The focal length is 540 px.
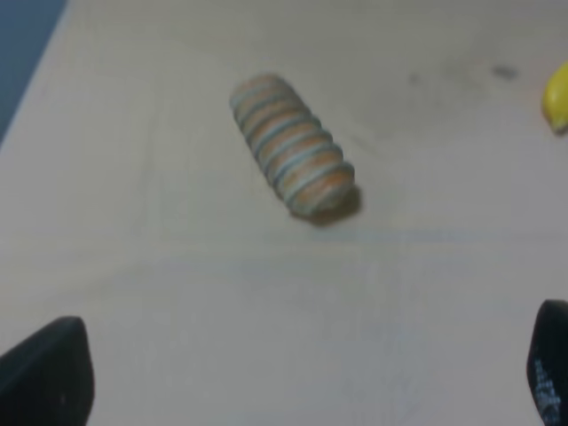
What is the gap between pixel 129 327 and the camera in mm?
367

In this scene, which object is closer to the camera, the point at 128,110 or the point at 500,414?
the point at 500,414

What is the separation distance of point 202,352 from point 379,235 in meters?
0.156

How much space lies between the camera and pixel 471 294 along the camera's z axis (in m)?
0.385

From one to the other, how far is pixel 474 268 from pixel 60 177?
1.075 ft

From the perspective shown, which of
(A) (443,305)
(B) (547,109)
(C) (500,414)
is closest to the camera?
(C) (500,414)

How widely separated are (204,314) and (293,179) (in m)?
0.115

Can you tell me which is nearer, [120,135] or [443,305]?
[443,305]

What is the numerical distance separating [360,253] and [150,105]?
9.10 inches

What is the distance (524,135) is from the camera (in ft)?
1.540

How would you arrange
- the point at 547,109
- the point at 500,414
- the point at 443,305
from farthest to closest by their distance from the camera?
the point at 547,109
the point at 443,305
the point at 500,414

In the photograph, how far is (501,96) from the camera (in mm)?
495

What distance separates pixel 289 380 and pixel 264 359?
0.021 m

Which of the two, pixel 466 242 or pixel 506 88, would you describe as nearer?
pixel 466 242

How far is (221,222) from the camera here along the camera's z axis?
16.36 inches

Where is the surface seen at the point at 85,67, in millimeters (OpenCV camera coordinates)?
(-184, -134, 509)

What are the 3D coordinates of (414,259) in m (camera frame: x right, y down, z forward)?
(0.097, 0.037, 0.400)

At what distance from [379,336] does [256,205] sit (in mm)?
137

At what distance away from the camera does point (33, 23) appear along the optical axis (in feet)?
1.783

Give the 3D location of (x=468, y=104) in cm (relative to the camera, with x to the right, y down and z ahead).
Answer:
(16.7, -9.5, 49.0)

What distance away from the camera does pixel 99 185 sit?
0.433 m

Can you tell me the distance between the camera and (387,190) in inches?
17.12

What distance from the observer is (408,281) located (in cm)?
39.0
